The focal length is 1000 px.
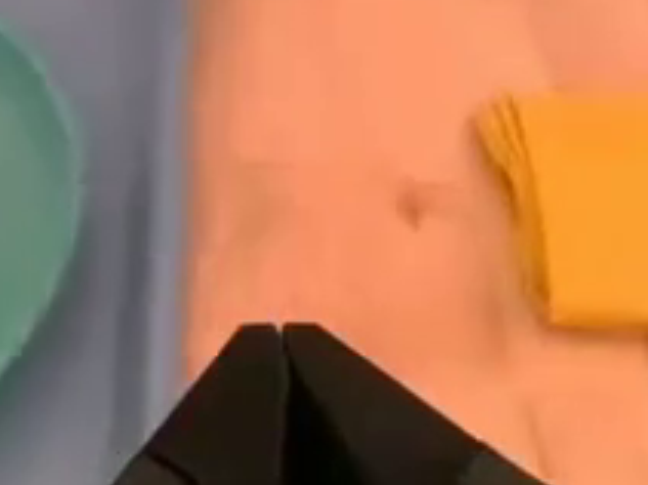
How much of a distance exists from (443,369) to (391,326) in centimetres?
2.4

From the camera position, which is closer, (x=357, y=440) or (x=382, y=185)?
(x=357, y=440)

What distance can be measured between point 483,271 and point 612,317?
0.049m

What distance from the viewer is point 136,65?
43.7 cm

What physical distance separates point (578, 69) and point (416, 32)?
0.075 meters

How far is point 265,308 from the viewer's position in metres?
0.372

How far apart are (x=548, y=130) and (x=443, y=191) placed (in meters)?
0.049

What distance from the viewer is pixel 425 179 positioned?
42.2 cm

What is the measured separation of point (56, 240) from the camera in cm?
34.4

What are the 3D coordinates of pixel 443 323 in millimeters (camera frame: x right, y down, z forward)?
(42, 29, 378)

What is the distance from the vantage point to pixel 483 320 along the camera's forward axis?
0.381 metres

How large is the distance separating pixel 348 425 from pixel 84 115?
0.356m

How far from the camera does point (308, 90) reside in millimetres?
445

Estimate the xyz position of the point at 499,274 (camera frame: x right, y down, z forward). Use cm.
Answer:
(6.5, 1.2, 39.5)

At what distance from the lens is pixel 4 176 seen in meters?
0.387

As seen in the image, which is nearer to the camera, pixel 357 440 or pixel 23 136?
pixel 357 440

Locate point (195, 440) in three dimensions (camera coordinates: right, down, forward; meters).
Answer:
(-0.010, 0.015, 0.078)

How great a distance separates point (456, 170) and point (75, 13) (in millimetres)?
190

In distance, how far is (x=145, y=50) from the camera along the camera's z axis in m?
0.444

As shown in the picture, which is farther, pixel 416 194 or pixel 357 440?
pixel 416 194

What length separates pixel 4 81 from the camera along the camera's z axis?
40.6cm
